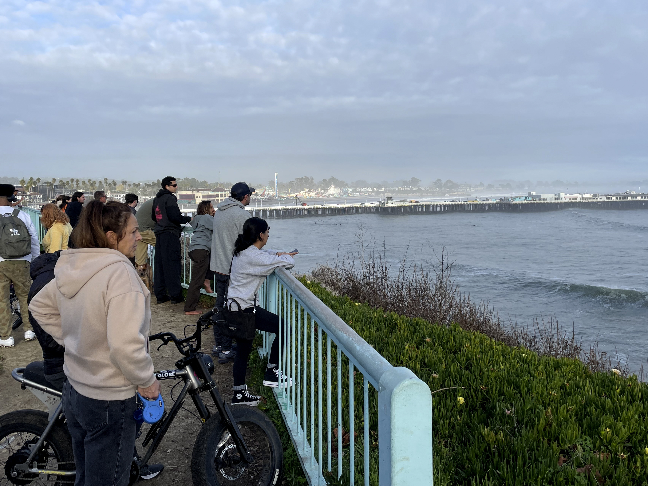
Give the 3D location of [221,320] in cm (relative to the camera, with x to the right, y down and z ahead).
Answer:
(-87, 66, 431)

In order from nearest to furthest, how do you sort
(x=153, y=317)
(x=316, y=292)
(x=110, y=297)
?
(x=110, y=297)
(x=153, y=317)
(x=316, y=292)

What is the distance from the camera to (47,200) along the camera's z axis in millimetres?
32270

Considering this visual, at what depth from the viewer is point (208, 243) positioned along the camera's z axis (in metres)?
7.72

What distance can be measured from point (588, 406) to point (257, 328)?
9.27ft

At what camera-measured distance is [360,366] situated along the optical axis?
1994 millimetres

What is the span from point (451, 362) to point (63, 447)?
3767mm

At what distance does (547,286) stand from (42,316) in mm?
32389

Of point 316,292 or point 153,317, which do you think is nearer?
point 153,317

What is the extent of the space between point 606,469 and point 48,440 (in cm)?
334

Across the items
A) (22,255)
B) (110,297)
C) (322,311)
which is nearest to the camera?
(110,297)

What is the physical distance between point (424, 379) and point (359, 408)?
2.97 ft

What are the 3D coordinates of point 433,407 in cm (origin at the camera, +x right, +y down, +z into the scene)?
(92, 139, 427)

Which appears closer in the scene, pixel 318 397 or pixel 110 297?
pixel 110 297

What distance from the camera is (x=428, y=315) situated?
11.9 m

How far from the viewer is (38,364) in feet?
9.87

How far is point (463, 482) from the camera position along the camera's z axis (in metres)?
3.21

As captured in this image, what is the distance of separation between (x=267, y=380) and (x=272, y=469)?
1.57 meters

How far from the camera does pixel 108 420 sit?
7.53 feet

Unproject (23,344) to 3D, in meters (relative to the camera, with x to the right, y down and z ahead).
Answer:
(-3.89, 1.31, 6.54)

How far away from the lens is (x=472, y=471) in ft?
10.8

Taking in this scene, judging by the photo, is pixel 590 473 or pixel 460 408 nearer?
pixel 590 473

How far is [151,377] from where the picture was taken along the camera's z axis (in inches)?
89.3
